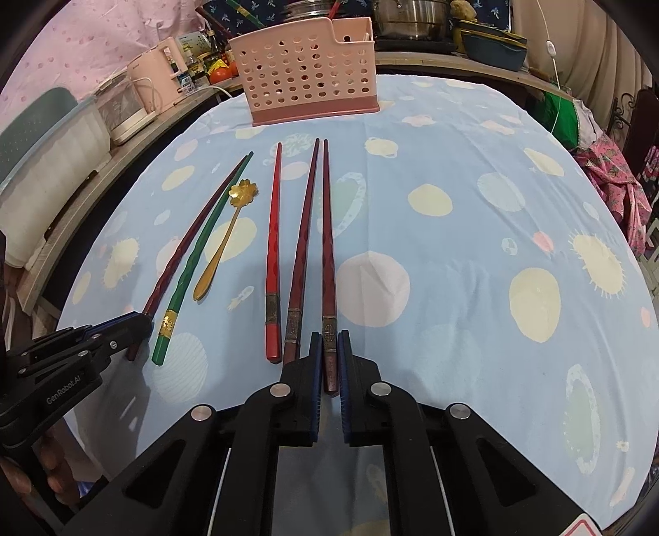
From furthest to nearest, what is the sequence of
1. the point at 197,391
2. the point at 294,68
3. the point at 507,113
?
the point at 507,113, the point at 294,68, the point at 197,391

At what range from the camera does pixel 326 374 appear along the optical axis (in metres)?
0.118

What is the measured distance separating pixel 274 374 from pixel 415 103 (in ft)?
1.243

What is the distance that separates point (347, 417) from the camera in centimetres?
7.0

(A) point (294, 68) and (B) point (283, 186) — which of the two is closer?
(B) point (283, 186)

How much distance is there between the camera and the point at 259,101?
0.286m

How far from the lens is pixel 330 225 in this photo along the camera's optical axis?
17.5 cm

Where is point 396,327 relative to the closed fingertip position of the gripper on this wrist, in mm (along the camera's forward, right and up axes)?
(0, 33, 10)

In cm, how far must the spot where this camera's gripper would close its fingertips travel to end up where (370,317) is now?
2.6

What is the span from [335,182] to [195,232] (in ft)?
0.427

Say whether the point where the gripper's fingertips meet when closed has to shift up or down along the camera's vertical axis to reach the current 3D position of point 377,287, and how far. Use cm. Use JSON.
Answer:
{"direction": "up", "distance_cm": 3.1}

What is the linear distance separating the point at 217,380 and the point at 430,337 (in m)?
0.119

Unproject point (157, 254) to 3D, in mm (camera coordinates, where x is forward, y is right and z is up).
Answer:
(197, -162, 21)

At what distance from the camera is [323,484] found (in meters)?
0.089

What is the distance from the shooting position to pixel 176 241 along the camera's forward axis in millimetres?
202

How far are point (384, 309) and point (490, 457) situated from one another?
0.096 m

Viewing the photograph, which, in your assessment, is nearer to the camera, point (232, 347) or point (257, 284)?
point (232, 347)

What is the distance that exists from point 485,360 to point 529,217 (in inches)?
4.96

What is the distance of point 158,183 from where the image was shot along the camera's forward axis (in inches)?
11.10

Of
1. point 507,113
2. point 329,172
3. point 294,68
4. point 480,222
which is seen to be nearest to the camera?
point 480,222

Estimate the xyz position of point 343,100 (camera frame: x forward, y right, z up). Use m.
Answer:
(0.281, 0.016, 0.234)

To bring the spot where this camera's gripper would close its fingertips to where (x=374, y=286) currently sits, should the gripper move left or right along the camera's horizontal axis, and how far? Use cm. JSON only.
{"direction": "right", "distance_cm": 2.3}

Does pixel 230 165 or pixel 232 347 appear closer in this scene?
pixel 232 347

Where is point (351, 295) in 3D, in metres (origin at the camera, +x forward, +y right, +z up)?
(0.144, 0.011, -0.010)

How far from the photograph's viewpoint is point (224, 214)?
0.208 meters

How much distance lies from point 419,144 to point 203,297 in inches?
9.36

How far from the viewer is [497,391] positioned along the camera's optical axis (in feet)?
0.324
